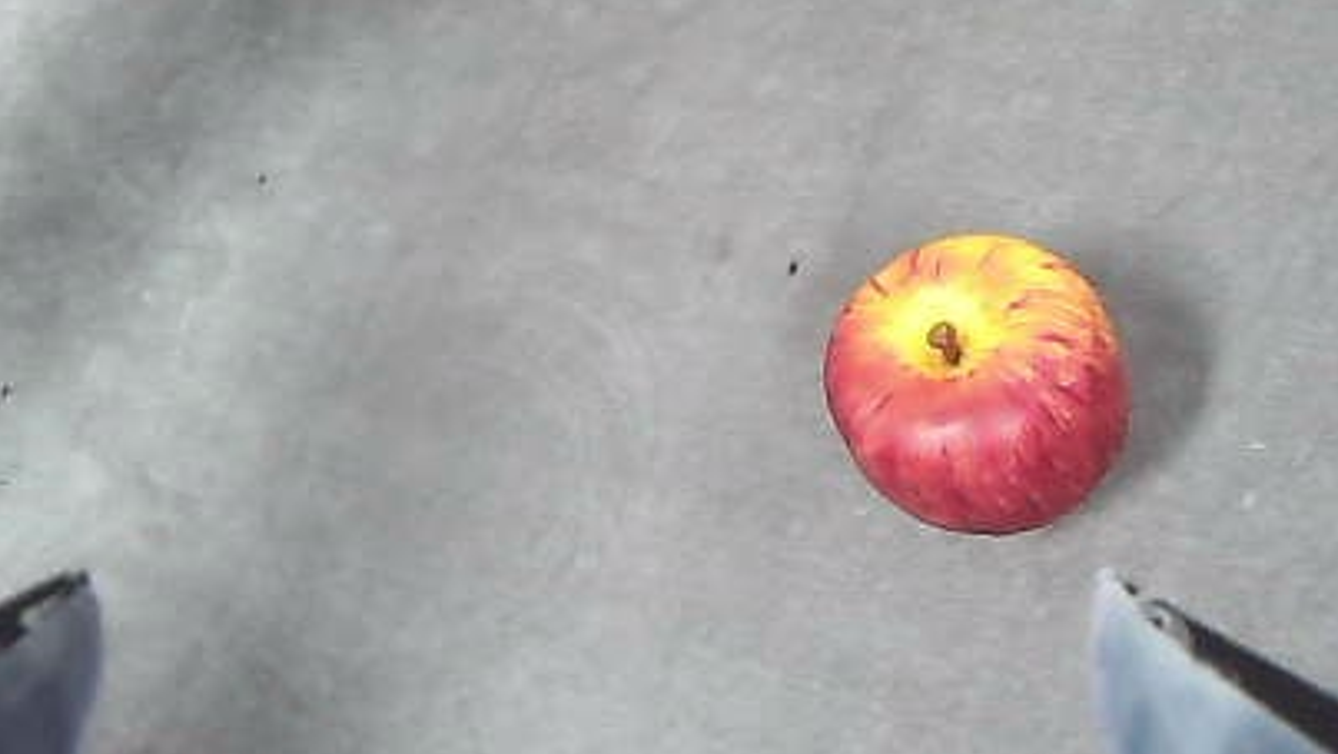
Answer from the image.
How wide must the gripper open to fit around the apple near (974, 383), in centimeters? I'd say 7 cm.
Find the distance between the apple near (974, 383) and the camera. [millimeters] I'd estimate 350 mm.
